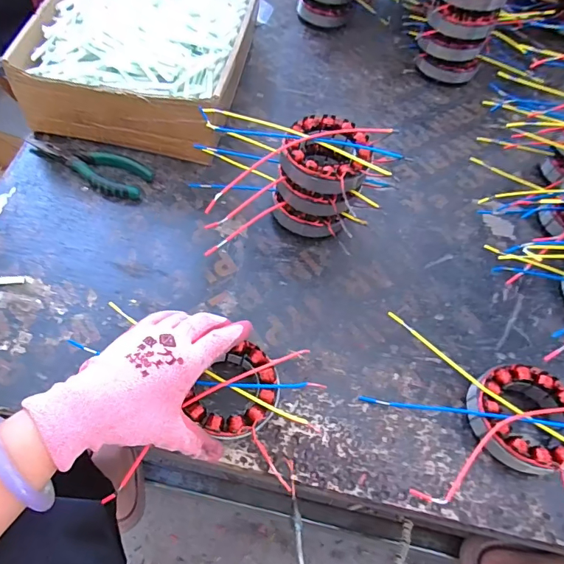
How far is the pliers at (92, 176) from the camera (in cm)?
50.7
